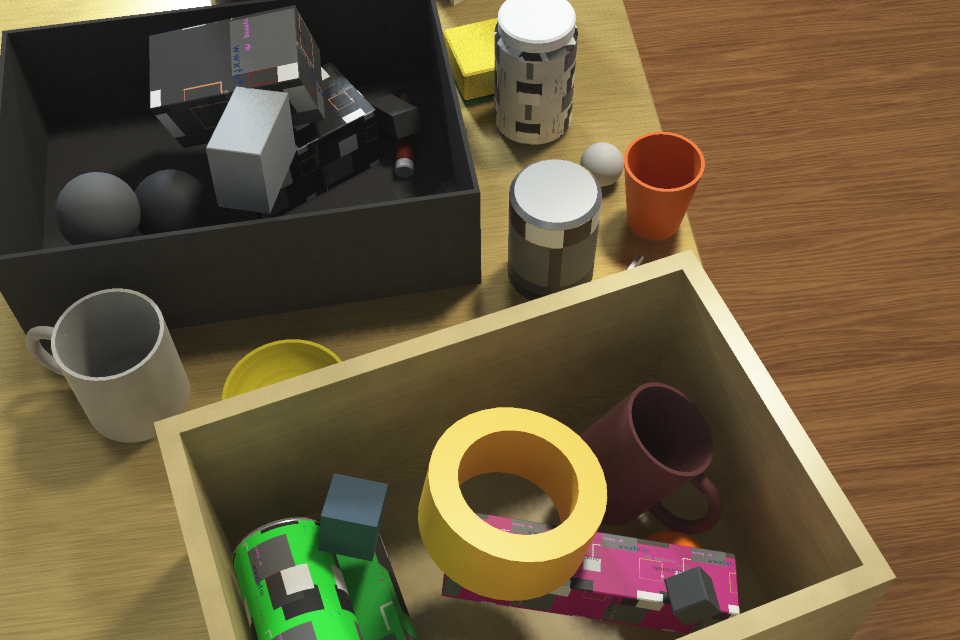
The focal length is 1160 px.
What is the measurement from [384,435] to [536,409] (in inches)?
4.91

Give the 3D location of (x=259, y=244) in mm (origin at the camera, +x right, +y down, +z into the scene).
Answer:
(-173, -59, 915)

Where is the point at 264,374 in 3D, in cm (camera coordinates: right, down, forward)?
(-17.5, 4.4, 94.4)

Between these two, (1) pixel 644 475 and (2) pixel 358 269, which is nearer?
(1) pixel 644 475

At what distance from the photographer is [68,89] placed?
108.3 centimetres

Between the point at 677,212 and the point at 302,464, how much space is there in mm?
396

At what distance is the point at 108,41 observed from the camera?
1046 millimetres

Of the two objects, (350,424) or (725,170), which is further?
(725,170)

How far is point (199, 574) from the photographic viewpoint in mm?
679

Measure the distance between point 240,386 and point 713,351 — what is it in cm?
37.7

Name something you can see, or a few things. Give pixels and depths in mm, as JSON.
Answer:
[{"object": "cup", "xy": [663, 171], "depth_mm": 1032}]

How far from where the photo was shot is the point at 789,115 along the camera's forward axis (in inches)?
86.05

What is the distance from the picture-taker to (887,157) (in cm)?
212.3

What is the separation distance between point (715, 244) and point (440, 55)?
1.084m

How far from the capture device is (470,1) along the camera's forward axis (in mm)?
1219

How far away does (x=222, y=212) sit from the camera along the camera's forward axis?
1.054 m

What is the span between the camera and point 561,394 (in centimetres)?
88.2

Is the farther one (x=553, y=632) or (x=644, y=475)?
(x=553, y=632)
